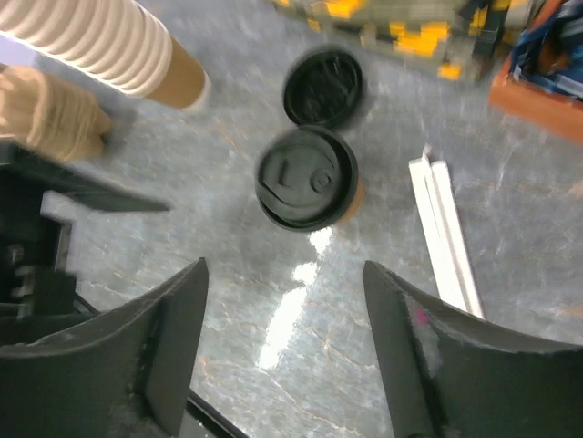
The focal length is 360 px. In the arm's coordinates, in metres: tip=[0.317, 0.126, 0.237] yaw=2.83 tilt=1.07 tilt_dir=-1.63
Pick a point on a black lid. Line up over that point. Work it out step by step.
Black lid: pixel (308, 171)
Going straight down, the gripper lands at: (380, 270)
Offset right in the picture ≈ -0.033 m
Offset up in the picture ≈ 0.078 m
Picture right, in the arm's axes = (cos(yaw), sin(yaw)) = (cos(2.83), sin(2.83)) = (-0.952, 0.307)
Picture up, in the arm's axes = (-sin(yaw), cos(yaw)) = (-0.307, -0.952)
Move = offset right × picture right + offset up × picture up = -0.033 × (-0.952, 0.307) + 0.078 × (-0.307, -0.952) = (0.007, -0.084) m
New position = tip + move = (0.317, 0.126) + (0.007, -0.084) = (0.324, 0.042) m
Length of the move = √(0.007² + (-0.084)²) = 0.084 m
Lined up before moving (within 0.02 m)? 0.084 ≥ 0.02, so no
